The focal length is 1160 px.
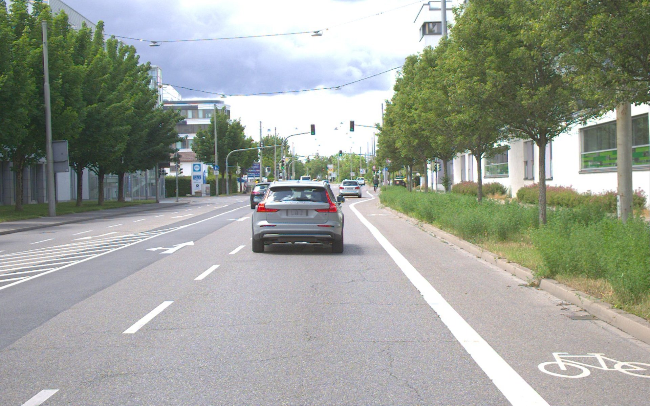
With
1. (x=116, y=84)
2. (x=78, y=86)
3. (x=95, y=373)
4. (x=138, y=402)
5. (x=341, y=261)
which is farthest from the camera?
(x=116, y=84)

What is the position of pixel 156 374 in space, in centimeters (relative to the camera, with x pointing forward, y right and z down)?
(876, -126, 132)

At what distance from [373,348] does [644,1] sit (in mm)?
7075

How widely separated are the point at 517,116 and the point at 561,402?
62.3ft

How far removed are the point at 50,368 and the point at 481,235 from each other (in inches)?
709

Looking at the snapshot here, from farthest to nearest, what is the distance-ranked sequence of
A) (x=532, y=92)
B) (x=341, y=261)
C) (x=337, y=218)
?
(x=532, y=92)
(x=337, y=218)
(x=341, y=261)

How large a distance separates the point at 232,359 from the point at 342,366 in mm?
956

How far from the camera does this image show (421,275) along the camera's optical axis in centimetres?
1758

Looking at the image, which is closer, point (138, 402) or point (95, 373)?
point (138, 402)

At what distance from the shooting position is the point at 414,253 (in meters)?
22.9

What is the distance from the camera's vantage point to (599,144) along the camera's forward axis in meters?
54.7

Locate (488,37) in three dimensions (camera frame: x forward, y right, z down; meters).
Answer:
(26.67, 3.80, -3.70)

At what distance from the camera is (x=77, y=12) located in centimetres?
6915

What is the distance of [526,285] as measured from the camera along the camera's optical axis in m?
16.3

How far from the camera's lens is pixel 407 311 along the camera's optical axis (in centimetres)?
1313

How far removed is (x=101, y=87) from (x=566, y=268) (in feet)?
182

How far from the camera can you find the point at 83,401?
25.9ft

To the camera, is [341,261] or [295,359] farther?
[341,261]

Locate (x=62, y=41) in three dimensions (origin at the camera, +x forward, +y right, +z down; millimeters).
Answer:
(60459, -13589, -8164)

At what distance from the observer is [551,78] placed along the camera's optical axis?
86.6 feet

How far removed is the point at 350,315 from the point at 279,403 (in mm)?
4977

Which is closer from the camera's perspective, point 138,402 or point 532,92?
point 138,402

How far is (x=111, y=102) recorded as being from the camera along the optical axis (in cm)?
6908
